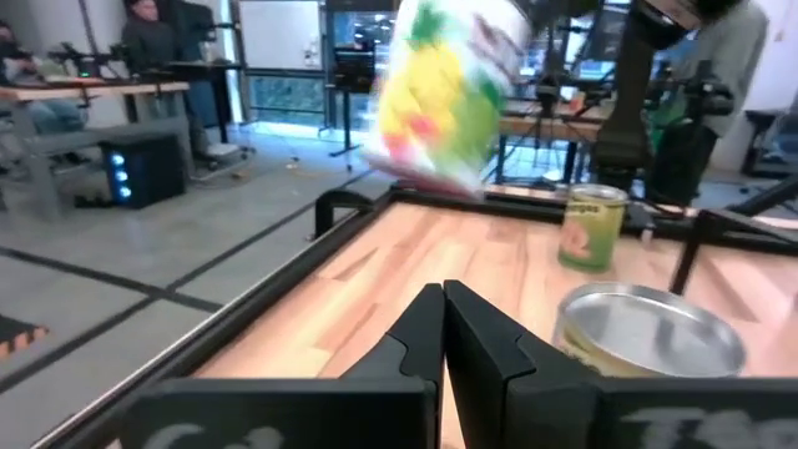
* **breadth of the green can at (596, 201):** 6.7 cm
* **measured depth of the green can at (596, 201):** 48.6 cm
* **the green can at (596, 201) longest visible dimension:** 11.1 cm
